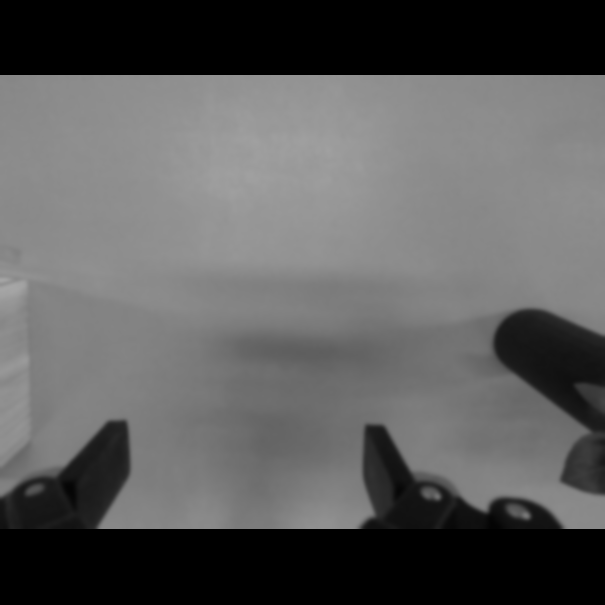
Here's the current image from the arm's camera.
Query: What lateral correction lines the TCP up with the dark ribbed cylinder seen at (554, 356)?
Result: right by 0.314 m
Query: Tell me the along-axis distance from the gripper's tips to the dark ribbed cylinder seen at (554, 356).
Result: 0.259 m
